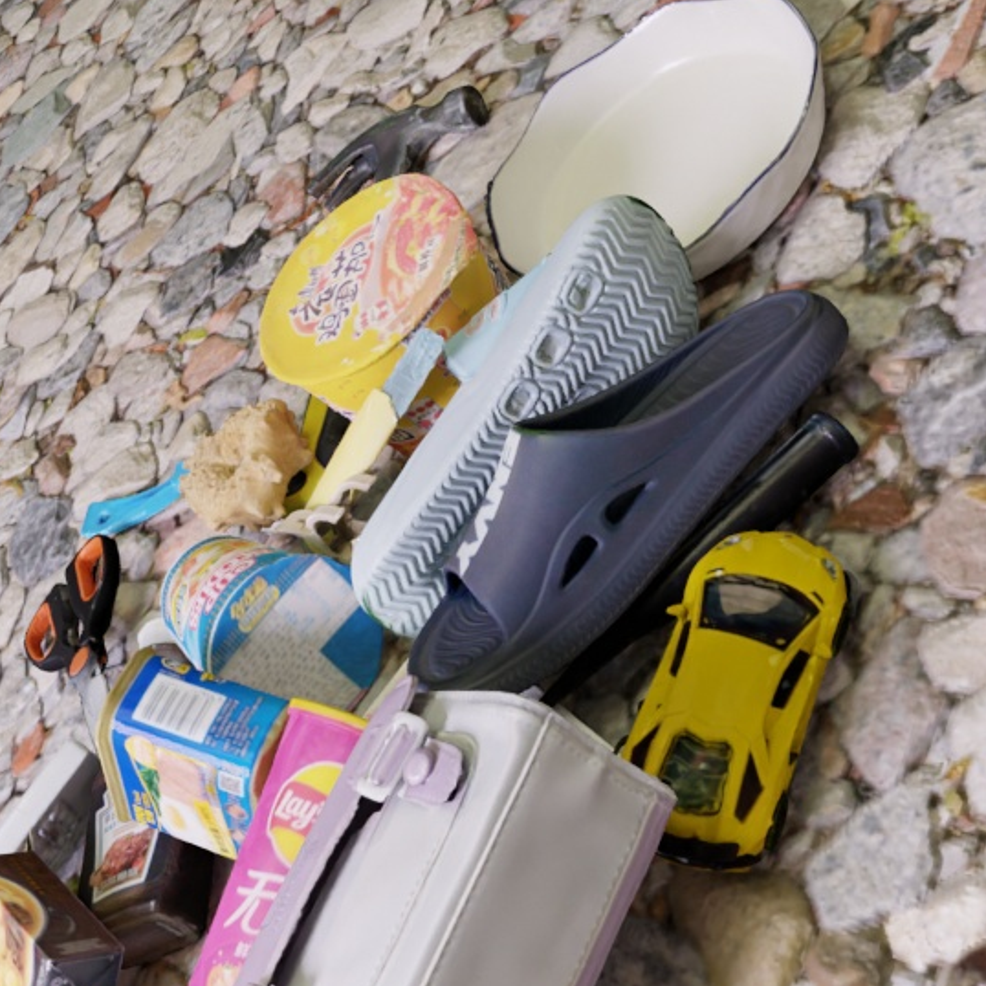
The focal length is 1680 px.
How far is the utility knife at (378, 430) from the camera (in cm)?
88.1
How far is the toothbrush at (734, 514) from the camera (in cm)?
74.7
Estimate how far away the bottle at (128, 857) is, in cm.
90.9
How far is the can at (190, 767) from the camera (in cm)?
81.5
